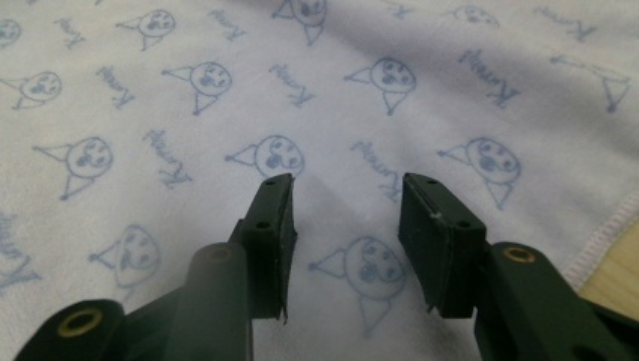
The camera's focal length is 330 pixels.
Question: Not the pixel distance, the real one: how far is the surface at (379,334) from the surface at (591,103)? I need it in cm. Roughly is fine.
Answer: 12 cm

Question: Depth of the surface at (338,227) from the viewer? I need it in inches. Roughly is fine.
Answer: 4 in

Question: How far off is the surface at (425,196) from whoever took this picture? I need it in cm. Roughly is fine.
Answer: 8 cm

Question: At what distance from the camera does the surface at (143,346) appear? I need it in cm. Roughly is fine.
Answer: 6 cm

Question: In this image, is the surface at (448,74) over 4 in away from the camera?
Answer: yes

